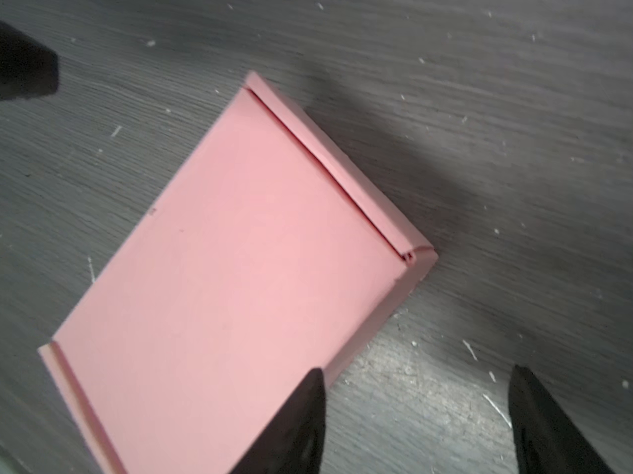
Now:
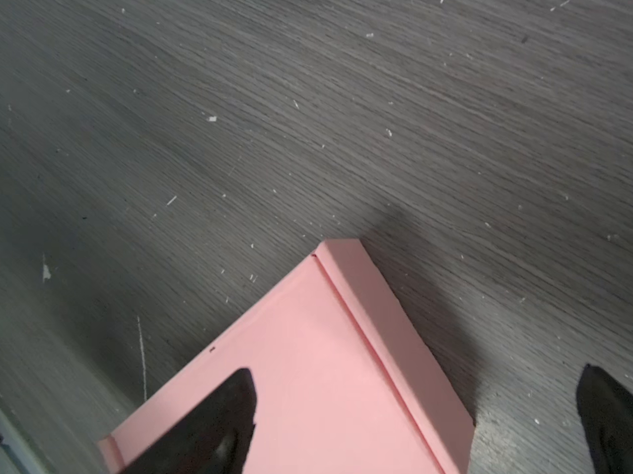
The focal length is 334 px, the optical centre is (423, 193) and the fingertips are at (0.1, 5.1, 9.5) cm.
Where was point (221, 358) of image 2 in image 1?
[163, 218]
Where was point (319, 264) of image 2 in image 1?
[252, 92]
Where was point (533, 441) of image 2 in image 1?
[497, 251]
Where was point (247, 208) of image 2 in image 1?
[191, 116]
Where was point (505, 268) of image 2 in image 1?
[444, 95]
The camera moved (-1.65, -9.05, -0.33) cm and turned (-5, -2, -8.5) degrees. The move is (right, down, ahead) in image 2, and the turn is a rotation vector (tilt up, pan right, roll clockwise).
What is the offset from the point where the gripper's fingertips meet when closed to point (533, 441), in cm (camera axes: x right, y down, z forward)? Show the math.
Match in image 1: (497, 251)
Lens distortion: small
With the camera's turn undone = (497, 251) rotated by (5, 2, 8.5) degrees = (501, 233)
Disparity in y = 233 - 441 = -208 px
Pixels from centre = 233 - 193 = 40 px
Depth = (focal length · move down - pixels from centre · move ahead) / disparity = (334 · (-9.05) - 40 · (-0.33)) / (-208) = (-3022.7 - (-13.2)) / (-208) = -3009.5 / (-208) = 14.5 cm
Right of the camera ≈ 4.8 cm
Down from the camera ≈ 10.1 cm
From the fingertips = (right, down, depth) - fingertips = (4.8, 10.1, 14.5) - (0.1, 5.1, 9.5) = (4.7, 5.0, 5.0) cm
Between the fingers? no
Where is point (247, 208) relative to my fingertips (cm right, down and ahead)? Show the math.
Match in image 1: (191, 116)
Lens distortion: small
With the camera's turn undone = (191, 116) rotated by (5, 2, 8.5) degrees = (218, 54)
Disparity in y = 54 - 208 = -154 px
Pixels from centre = 54 - 193 = -139 px
Depth = (focal length · move down - pixels from centre · move ahead) / disparity = (334 · (-9.05) - (-139) · (-0.33)) / (-154) = (-3022.7 - 45.87) / (-154) = -3068.57 / (-154) = 19.9 cm
Right of the camera = (x - centre x) · depth / focal length = (247 - 423) · 19.9 / 334 = -10.5 cm
Down from the camera = (y - centre y) · depth / focal length = (208 - 193) · 19.9 / 334 = 0.9 cm
From the fingertips = (right, down, depth) - fingertips = (-10.5, 0.9, 19.9) - (0.1, 5.1, 9.5) = (-10.6, -4.2, 10.4) cm
Between the fingers? no
